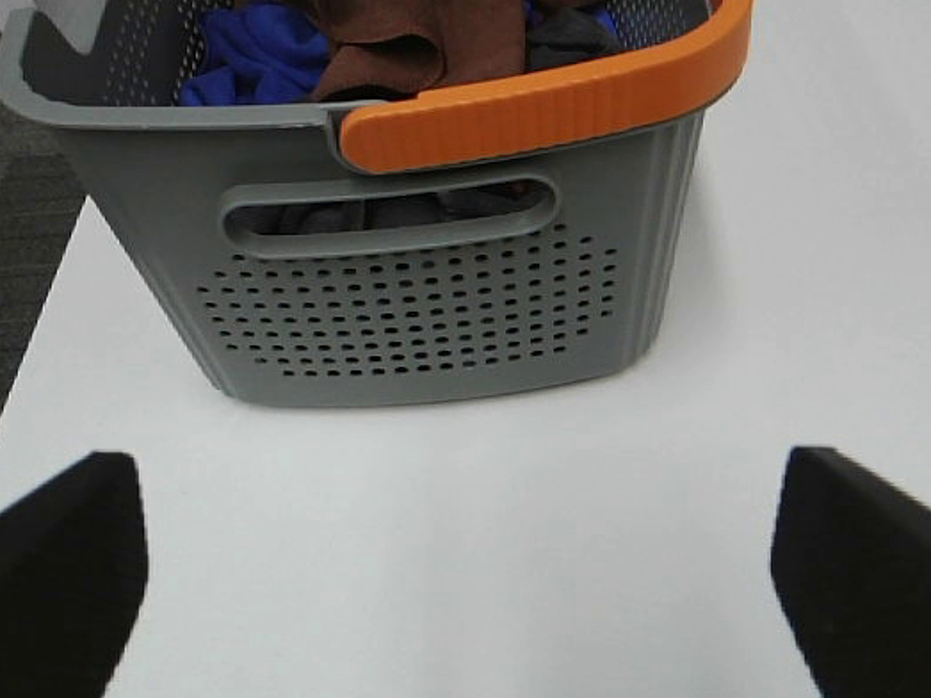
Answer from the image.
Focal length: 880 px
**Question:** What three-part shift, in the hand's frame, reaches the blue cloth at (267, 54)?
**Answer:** That's 98 millimeters left, 18 millimeters up and 390 millimeters forward.

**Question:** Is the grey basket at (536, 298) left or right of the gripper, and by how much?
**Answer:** 35 millimeters right.

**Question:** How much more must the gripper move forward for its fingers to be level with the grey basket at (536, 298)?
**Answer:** Roughly 235 millimeters ahead of the tips.

